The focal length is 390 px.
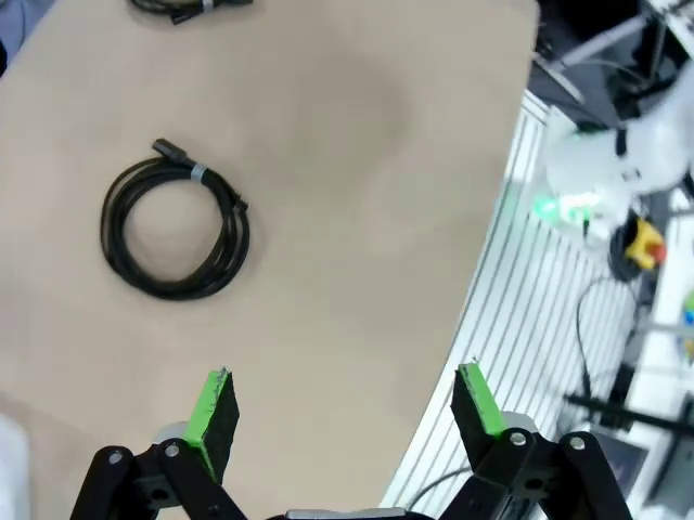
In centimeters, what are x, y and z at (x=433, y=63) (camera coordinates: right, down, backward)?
(10.8, -25.1, -43.1)

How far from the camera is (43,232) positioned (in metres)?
0.30

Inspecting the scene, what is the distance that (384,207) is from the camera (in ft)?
1.32

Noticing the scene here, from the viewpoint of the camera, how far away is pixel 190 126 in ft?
1.15

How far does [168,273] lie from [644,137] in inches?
25.77

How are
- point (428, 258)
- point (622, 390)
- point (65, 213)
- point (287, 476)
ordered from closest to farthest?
point (65, 213) < point (287, 476) < point (428, 258) < point (622, 390)

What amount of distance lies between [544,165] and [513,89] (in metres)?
0.23

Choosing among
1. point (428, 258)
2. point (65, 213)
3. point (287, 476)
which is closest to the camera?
point (65, 213)

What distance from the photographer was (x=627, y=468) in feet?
2.11

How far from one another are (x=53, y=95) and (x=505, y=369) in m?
0.75

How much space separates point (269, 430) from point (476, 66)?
499 millimetres

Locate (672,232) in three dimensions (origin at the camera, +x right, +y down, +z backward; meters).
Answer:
(0.812, -0.086, -0.729)

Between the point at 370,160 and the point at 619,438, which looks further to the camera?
the point at 619,438

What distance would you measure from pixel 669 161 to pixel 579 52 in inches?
53.58

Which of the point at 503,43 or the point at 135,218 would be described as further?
the point at 503,43

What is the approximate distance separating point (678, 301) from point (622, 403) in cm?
32.3

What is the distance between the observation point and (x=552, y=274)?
653mm

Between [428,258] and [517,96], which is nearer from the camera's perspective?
[428,258]

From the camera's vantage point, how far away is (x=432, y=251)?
0.41 metres

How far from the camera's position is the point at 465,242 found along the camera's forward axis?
1.406 feet

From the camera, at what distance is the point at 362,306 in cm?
39.0

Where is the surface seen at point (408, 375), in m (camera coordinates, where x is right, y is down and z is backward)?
(0.066, 0.115, -0.401)

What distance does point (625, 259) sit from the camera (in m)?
0.70
